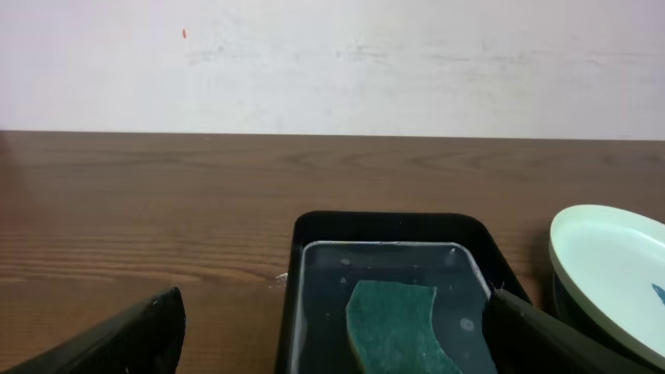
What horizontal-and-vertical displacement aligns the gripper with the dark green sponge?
right by 1.6 inches / down by 5.0 inches
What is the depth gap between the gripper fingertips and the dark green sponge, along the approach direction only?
3.4 inches
